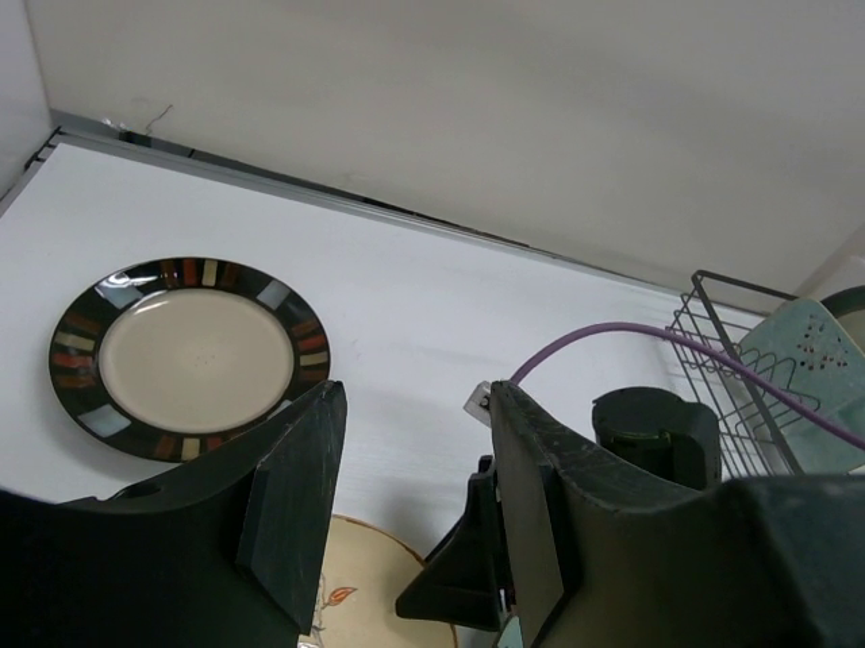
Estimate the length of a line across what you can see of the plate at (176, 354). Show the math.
True size ≈ 21.7 cm
Edges: (68, 411), (294, 292)
Apparent size = √((294 - 68)² + (411 - 292)²) = 255 px
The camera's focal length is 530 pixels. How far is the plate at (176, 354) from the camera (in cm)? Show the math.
Distance from the camera = focal length · true size / apparent size = 530 · 21.7 / 255 = 45.1 cm
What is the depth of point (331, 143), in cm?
67.3
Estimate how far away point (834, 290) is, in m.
0.887
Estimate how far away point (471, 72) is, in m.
0.621
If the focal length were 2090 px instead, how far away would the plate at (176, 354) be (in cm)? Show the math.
Distance from the camera = focal length · true size / apparent size = 2090 · 21.7 / 255 = 177.9 cm
